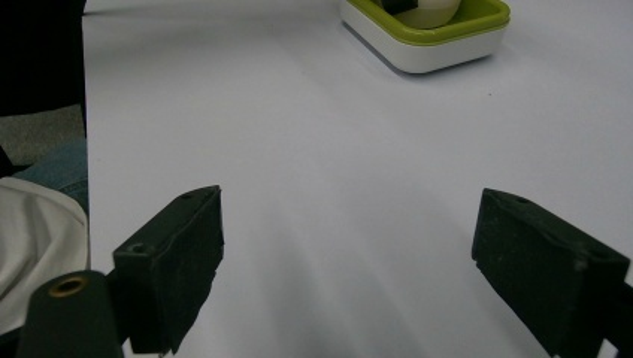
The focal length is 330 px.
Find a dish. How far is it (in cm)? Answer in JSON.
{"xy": [433, 46], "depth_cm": 22.3}
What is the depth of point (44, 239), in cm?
20.0
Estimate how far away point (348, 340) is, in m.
0.129
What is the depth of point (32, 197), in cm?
21.7
